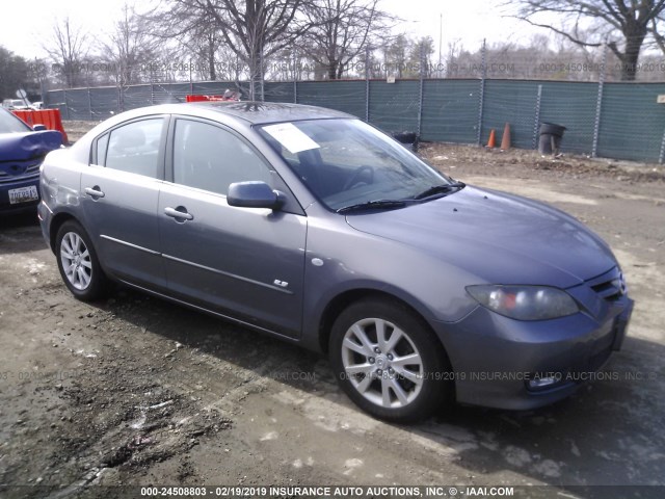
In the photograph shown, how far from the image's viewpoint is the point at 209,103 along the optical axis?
13.7ft

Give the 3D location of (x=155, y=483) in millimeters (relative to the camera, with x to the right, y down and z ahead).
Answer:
(-812, 1074, 2639)

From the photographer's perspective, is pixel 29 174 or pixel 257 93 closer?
pixel 29 174

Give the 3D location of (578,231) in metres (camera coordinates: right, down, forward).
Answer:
(1.48, -0.11, 3.48)

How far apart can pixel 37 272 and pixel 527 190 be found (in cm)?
767

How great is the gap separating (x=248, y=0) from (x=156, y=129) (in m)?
21.2

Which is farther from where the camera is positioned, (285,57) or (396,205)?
(285,57)

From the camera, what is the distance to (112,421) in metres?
3.12

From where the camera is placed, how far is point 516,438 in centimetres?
295

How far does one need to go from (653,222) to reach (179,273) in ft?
20.8

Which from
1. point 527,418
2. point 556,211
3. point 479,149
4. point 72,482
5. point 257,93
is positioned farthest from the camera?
point 257,93

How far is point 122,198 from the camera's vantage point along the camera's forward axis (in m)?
4.16

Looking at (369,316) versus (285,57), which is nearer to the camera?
(369,316)

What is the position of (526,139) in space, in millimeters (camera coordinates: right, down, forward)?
(5142, -2909, 15273)

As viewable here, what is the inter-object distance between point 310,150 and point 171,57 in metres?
21.9

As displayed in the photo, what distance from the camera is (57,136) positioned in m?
7.70

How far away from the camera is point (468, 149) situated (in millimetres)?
15703

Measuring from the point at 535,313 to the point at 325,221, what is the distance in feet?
3.92

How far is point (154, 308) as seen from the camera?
470 cm

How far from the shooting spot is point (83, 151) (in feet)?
15.2

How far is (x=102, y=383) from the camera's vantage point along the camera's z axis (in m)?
3.52

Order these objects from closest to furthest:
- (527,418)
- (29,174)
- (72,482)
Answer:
1. (72,482)
2. (527,418)
3. (29,174)

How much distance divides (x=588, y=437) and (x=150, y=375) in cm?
255
